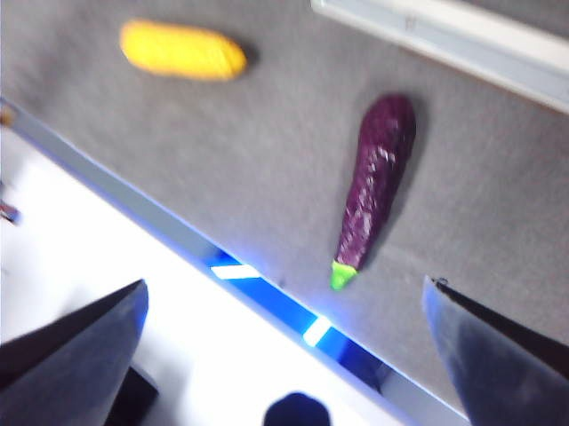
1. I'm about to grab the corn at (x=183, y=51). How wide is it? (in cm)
Just about 4.4 cm.
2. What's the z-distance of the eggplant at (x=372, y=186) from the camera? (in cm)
31.2 cm.
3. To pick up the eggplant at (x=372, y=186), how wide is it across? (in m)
Best guess: 0.035 m.
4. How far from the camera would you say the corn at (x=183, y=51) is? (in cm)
Its depth is about 36.5 cm.
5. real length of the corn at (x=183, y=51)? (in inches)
close to 5.1 in
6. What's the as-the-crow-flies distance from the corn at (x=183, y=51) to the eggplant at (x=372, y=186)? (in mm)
About 212 mm.
